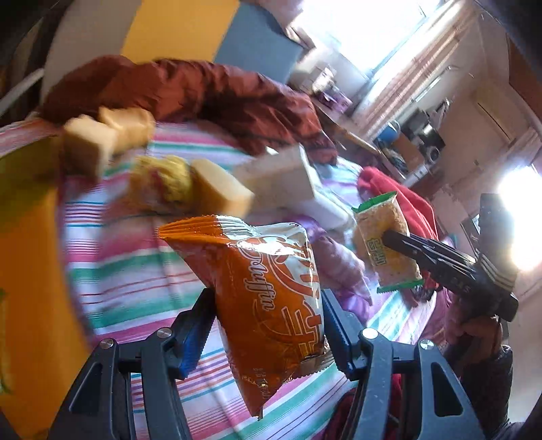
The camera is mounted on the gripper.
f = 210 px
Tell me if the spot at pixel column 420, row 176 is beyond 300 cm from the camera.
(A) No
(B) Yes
A
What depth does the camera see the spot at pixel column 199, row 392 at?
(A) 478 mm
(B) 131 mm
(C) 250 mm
B
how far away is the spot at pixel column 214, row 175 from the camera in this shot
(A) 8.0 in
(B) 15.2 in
A
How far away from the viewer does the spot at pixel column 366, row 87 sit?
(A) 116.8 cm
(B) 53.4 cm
A
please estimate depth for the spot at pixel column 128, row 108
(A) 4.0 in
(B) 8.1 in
B
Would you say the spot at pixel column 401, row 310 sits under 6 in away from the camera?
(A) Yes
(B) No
B
